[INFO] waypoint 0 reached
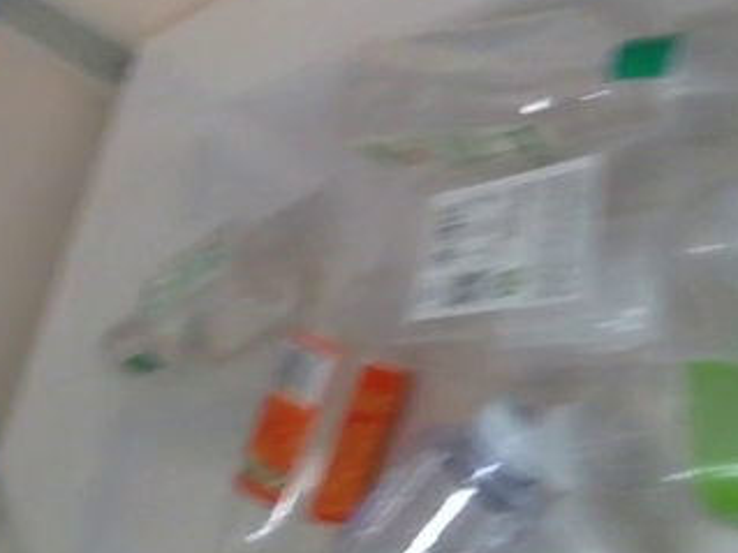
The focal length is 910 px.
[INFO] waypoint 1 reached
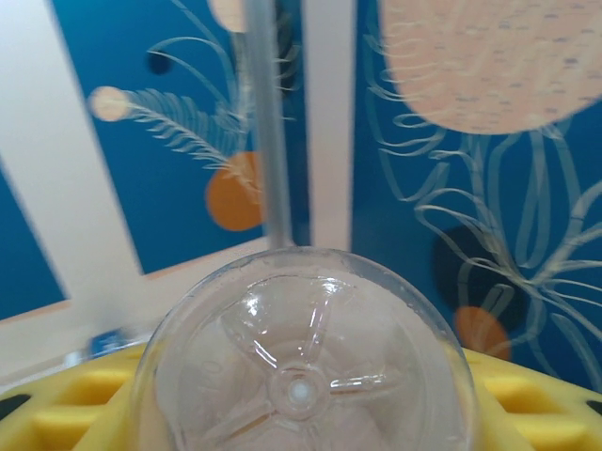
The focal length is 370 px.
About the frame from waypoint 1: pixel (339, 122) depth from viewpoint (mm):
474
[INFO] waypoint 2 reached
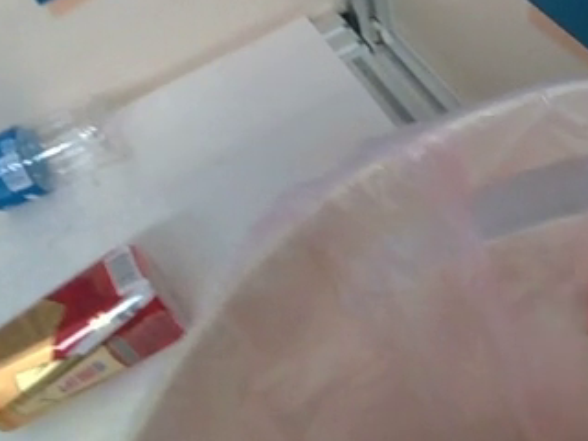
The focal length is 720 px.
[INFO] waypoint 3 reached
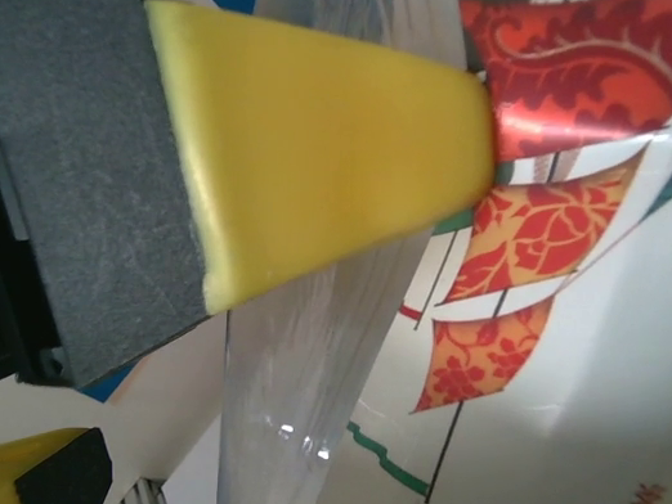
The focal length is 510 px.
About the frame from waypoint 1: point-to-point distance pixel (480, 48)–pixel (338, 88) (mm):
202
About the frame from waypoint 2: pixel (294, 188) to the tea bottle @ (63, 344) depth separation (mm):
109
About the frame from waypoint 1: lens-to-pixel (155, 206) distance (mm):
638
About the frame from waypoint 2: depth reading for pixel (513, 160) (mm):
193
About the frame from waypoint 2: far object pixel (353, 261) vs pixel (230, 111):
pixel (230, 111)
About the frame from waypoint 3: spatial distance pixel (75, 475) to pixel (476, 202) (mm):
79
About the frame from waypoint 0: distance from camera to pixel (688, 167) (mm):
325
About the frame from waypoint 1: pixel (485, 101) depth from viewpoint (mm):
285
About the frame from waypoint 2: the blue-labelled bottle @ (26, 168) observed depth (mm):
588
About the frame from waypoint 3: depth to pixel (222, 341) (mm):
777
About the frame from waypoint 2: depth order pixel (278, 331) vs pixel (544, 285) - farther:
pixel (544, 285)
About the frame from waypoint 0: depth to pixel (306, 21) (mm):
653
